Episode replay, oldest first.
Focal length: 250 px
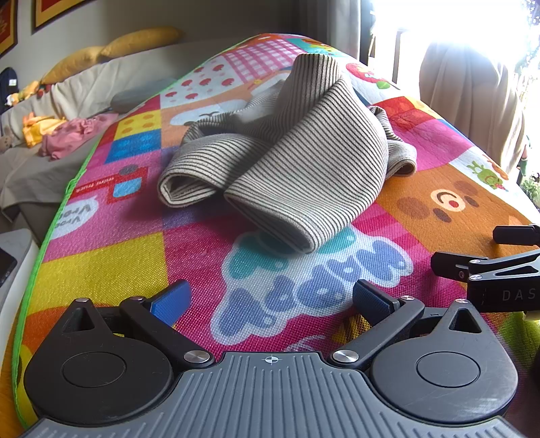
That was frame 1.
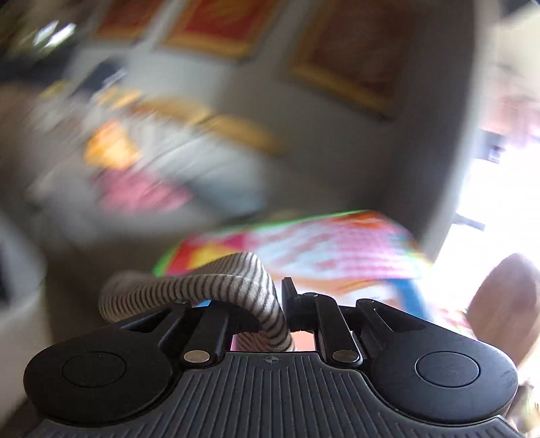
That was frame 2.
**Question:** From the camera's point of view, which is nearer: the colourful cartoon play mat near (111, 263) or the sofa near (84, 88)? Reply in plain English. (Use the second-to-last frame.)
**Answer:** The closer one is the colourful cartoon play mat.

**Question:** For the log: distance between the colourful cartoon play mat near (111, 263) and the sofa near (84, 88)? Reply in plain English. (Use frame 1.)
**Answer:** Just about 136 centimetres.

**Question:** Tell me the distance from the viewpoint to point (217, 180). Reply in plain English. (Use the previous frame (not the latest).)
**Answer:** That's 21 centimetres.

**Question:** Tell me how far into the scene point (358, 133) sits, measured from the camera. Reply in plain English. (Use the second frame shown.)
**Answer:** Roughly 133 centimetres from the viewpoint.

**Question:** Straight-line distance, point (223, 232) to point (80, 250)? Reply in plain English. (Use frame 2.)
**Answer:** It comes to 56 centimetres.

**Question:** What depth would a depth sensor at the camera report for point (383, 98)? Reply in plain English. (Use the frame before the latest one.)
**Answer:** It's about 42 centimetres away.

